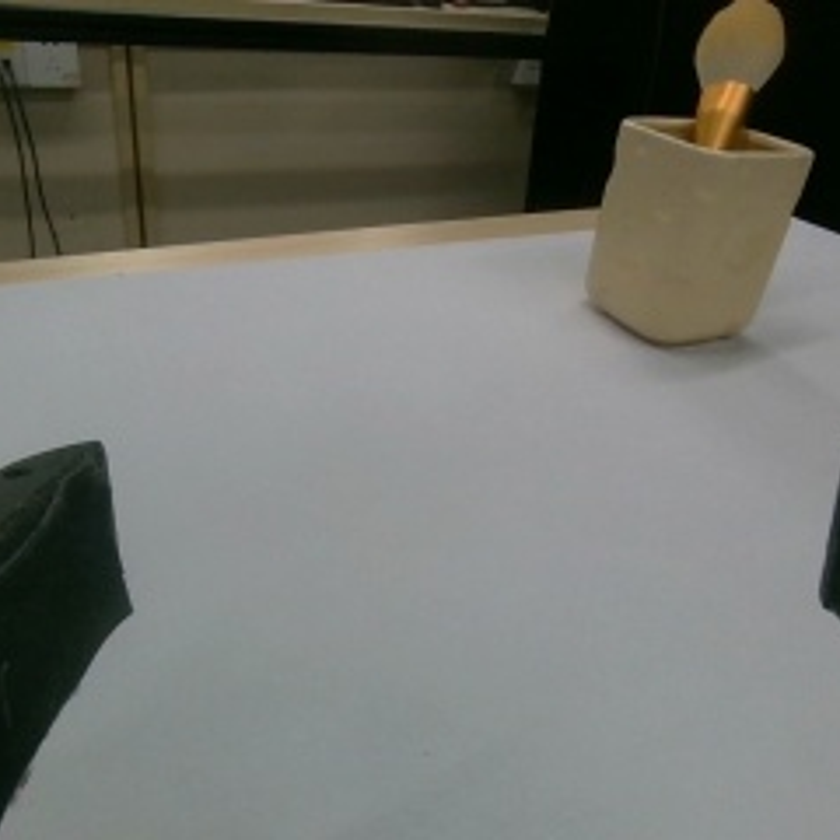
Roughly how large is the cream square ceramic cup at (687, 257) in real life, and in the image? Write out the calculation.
Actual size ~ 10.2 cm
Opposite edges: (667, 341), (714, 151)
Size in the image = sqrt((714 - 667)**2 + (341 - 151)**2) = 196 px
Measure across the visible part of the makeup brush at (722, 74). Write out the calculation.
Actual size ~ 3.5 cm
Opposite edges: (697, 73), (767, 76)
Size in the image = sqrt((767 - 697)**2 + (76 - 73)**2) = 70 px
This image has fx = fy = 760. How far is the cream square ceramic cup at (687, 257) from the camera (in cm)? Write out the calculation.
Distance = focal length * actual size / size in the image = 760 * 10.2 / 196 = 39.6 cm
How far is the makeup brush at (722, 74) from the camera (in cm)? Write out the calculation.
Distance = focal length * actual size / size in the image = 760 * 3.5 / 70 = 38.0 cm
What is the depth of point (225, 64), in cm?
144.3
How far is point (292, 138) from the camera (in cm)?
158.1
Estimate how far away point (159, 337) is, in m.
0.38
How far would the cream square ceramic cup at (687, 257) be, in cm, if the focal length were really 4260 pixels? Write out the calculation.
Distance = focal length * actual size / size in the image = 4260 * 10.2 / 196 = 221.7 cm
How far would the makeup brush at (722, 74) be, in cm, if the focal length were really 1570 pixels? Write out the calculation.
Distance = focal length * actual size / size in the image = 1570 * 3.5 / 70 = 78.5 cm
